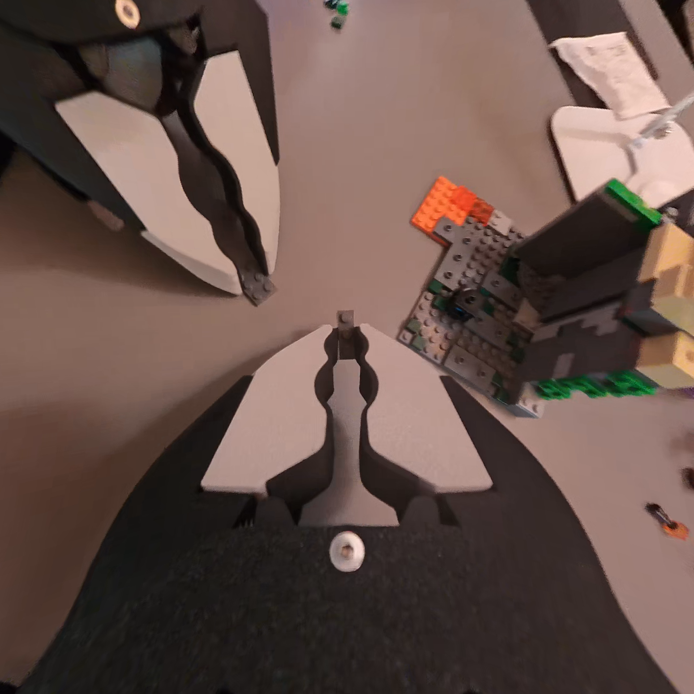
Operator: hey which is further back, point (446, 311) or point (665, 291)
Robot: point (446, 311)
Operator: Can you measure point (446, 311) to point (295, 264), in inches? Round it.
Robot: roughly 4 inches
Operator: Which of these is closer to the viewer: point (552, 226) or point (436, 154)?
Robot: point (552, 226)
